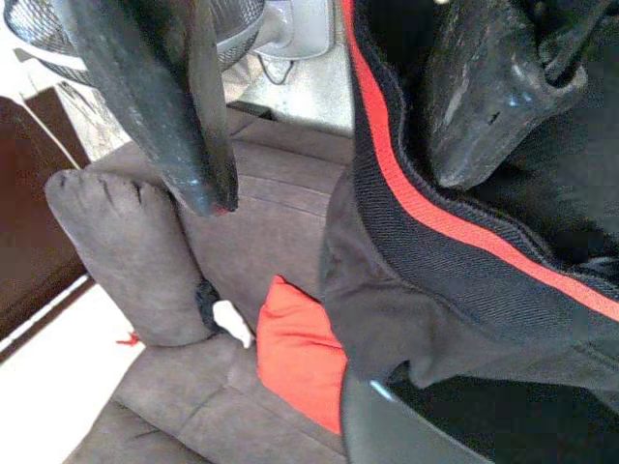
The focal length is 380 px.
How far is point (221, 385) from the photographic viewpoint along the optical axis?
0.930 m

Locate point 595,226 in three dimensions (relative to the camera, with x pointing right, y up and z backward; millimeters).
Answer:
(71, 2, -96)

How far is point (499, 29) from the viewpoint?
56mm

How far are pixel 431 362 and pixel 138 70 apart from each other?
0.520 feet

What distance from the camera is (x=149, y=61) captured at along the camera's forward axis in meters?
0.051

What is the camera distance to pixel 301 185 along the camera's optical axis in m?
0.689

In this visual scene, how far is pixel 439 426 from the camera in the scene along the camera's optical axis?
0.269m

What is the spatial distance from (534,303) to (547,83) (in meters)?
0.061

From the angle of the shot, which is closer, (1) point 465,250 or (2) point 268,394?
(1) point 465,250

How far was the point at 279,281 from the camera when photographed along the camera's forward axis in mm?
753

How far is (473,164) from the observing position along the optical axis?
72 millimetres

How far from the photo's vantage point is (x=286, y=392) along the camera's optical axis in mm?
852

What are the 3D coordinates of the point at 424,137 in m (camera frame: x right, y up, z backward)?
(0.023, 0.020, -0.079)

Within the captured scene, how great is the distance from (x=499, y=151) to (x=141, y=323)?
0.974 m

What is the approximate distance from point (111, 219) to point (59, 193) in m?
0.113

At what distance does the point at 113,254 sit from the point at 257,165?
35.5 cm

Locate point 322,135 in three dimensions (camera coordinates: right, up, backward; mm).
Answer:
(28, 221, -861)

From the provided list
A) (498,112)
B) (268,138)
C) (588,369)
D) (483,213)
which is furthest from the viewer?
(268,138)

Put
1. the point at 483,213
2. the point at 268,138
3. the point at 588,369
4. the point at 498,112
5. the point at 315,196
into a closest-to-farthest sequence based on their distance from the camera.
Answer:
the point at 498,112 → the point at 483,213 → the point at 588,369 → the point at 315,196 → the point at 268,138

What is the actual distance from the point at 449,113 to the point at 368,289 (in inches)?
4.07

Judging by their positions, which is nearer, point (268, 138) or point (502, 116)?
point (502, 116)

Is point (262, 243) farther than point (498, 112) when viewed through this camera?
Yes

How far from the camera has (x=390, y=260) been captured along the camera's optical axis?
0.382 ft
